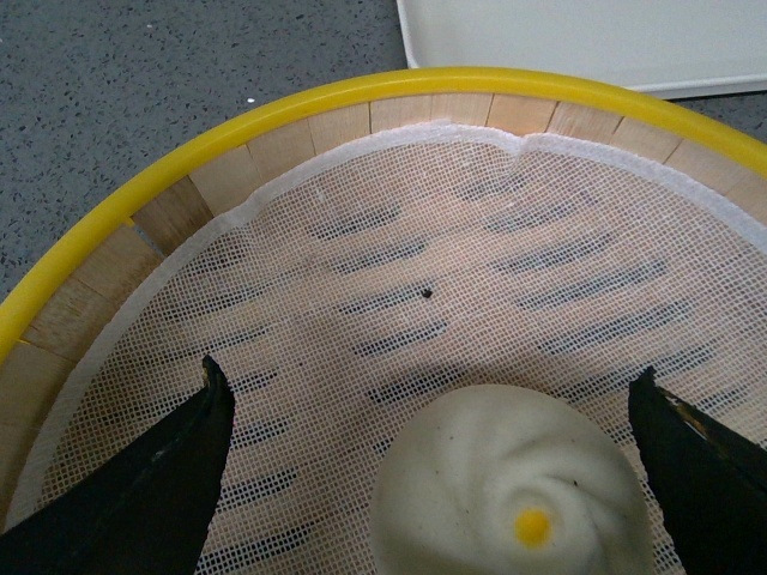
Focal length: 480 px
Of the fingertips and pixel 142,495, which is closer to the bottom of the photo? pixel 142,495
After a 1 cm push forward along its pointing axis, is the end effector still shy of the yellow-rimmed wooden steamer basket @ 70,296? yes
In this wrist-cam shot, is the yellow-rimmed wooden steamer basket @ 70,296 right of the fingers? no
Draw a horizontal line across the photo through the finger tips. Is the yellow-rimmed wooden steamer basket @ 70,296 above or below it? above
